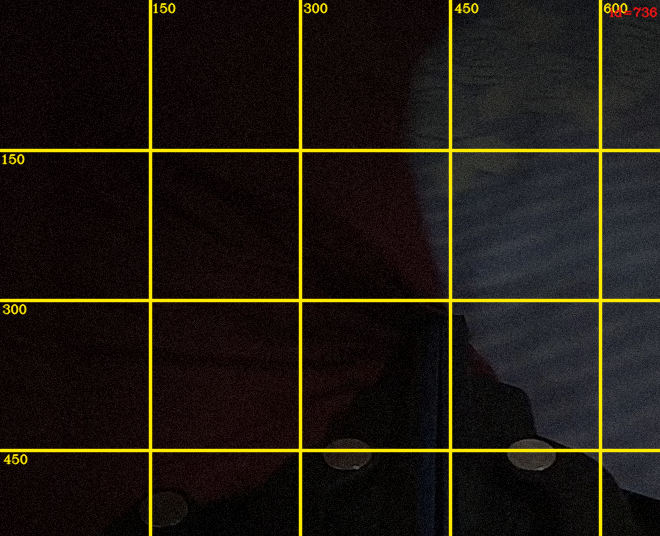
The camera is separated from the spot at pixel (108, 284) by 11.6cm.
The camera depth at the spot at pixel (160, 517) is 7.1cm.
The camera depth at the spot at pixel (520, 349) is 9.9cm.
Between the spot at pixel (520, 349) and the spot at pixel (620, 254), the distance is 2.6cm.
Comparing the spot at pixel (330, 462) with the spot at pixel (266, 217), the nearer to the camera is the spot at pixel (330, 462).
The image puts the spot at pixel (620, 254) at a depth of 9.9cm.
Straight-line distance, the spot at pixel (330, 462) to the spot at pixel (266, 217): 5.3cm.
